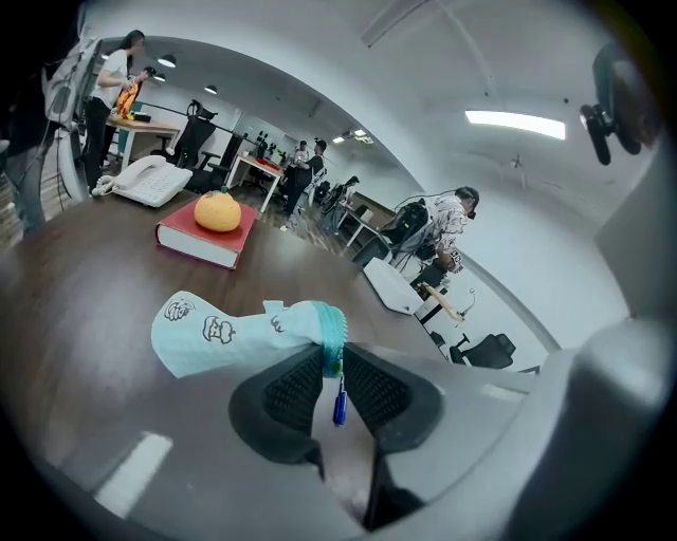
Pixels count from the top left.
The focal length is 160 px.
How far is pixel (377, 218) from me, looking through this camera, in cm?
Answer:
395.6 cm.
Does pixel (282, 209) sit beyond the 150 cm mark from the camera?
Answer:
Yes.
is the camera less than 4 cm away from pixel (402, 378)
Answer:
No.
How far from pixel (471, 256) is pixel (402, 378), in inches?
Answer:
123.5 in.
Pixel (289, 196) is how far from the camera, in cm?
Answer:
305.0 cm.
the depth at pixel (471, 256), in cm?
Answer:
221.2 cm.
